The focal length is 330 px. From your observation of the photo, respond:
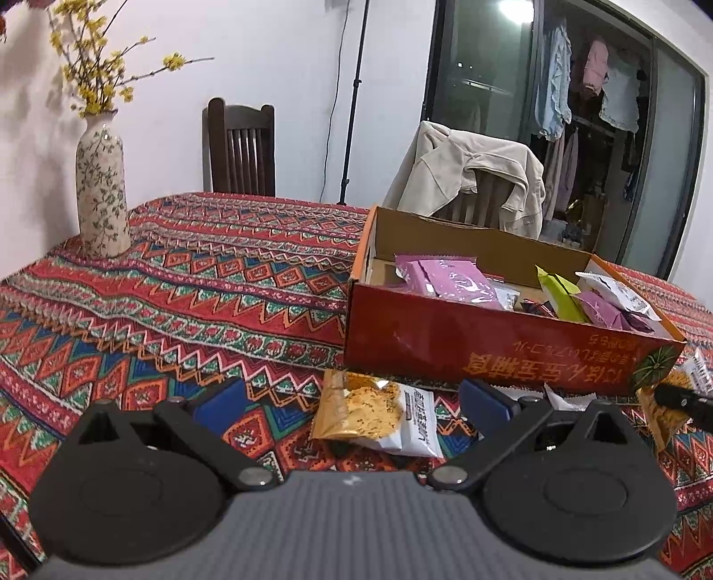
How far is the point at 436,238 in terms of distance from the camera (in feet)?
1.34

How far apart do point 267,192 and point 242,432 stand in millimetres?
1038

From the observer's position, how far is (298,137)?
130.9 cm

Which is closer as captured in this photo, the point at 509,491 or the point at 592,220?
the point at 509,491

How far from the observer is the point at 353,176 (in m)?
1.75

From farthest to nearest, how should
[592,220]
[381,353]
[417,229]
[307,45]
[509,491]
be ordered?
[592,220] → [307,45] → [417,229] → [381,353] → [509,491]

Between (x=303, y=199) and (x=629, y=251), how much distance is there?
2.41 m

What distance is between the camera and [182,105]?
1.901ft

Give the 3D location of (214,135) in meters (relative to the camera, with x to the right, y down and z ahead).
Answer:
(-0.345, -0.398, 0.708)

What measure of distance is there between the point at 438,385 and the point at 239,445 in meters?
0.14

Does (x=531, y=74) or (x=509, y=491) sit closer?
(x=509, y=491)

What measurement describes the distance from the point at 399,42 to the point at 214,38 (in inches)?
50.09

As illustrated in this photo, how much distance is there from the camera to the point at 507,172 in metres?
1.04

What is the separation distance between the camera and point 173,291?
0.30 m

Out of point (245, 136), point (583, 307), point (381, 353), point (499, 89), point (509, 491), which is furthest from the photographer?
point (499, 89)

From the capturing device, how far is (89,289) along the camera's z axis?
27.4 cm

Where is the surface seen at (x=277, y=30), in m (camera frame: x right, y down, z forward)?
(-0.266, -0.941, 0.876)

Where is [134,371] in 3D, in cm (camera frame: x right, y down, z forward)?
(-15.4, 5.3, 19.4)

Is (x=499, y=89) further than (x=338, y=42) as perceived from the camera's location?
Yes

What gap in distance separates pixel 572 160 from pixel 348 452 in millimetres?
3440

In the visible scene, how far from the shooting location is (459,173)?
1.08m

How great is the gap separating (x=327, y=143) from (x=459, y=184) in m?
0.81

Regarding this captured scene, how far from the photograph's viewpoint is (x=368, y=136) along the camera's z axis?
1.66 meters
